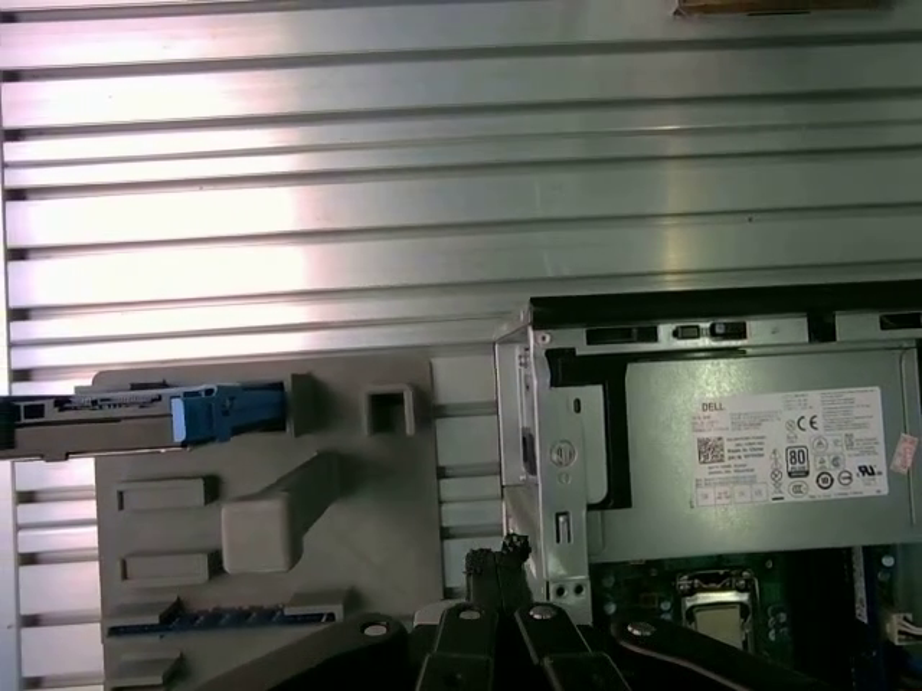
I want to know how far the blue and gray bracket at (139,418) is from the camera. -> 21.7 cm
